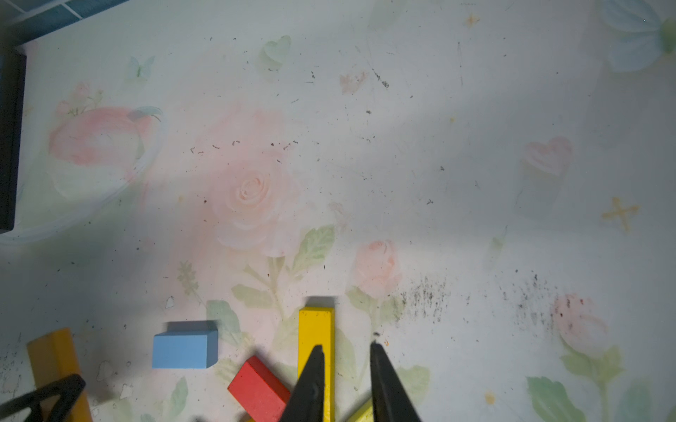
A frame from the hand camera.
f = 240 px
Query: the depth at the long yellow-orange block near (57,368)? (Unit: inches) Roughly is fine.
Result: 8 inches
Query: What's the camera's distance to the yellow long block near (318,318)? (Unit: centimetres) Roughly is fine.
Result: 21 centimetres
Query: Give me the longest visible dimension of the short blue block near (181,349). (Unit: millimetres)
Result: 64 millimetres
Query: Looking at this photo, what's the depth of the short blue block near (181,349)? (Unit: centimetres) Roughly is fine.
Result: 23 centimetres
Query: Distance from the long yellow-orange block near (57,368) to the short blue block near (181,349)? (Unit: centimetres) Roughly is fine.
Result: 9 centimetres
